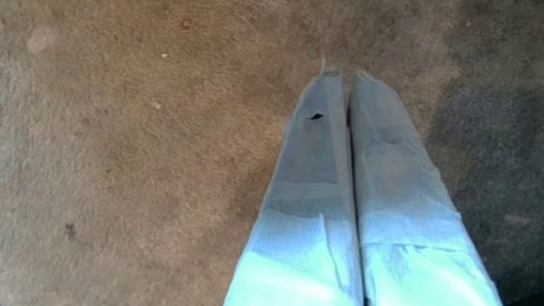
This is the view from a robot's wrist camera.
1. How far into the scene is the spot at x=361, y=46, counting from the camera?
46.3 cm
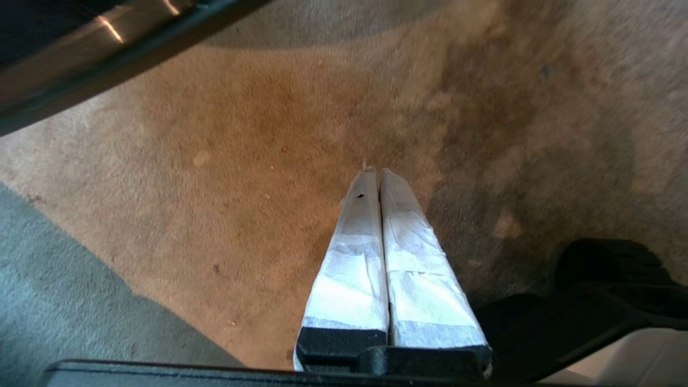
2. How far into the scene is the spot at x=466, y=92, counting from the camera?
45.9 cm
